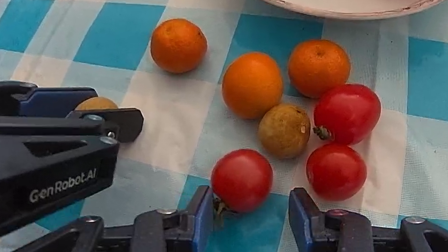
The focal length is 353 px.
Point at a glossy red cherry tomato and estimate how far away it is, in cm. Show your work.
Location: (241, 179)
Endpoints: (220, 199), (267, 159)
Size in pixels = sqrt((267 - 220)**2 + (199 - 159)**2) = 62 px
Physical size ~ 3.0 cm
Distance = focal length * physical size / size in pixels = 353 * 3.0 / 62 = 17.1 cm
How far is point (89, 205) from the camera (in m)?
0.185
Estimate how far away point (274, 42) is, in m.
0.220
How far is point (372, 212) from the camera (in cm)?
16.4
